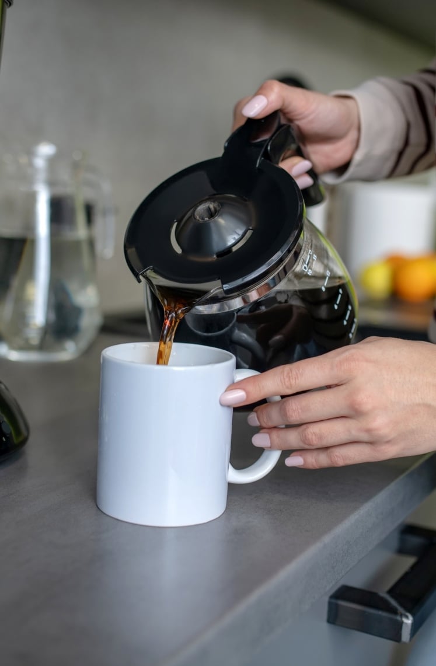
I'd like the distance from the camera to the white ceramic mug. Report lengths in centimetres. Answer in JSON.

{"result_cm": 63.3}

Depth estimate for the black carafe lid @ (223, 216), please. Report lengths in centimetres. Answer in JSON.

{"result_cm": 66.8}

